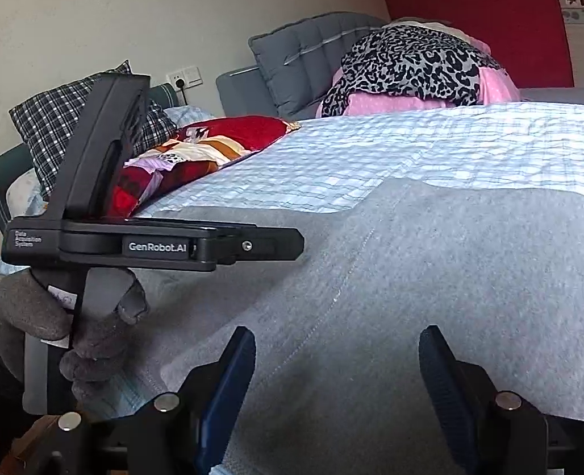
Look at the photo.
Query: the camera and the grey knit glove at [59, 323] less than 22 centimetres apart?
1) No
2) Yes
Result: 2
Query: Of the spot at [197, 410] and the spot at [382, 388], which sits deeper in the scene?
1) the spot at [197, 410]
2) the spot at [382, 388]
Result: 2
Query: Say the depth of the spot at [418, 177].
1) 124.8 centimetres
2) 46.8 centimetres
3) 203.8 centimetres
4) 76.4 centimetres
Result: 2
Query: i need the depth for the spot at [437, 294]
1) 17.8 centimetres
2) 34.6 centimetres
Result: 1
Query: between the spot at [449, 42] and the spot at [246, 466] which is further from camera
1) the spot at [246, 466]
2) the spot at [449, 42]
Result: 2
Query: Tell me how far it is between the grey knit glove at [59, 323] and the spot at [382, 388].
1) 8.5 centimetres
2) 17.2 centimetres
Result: 2
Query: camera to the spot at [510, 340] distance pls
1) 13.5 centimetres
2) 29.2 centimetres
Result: 1
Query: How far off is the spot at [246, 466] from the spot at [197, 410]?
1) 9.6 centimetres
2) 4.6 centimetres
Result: 1
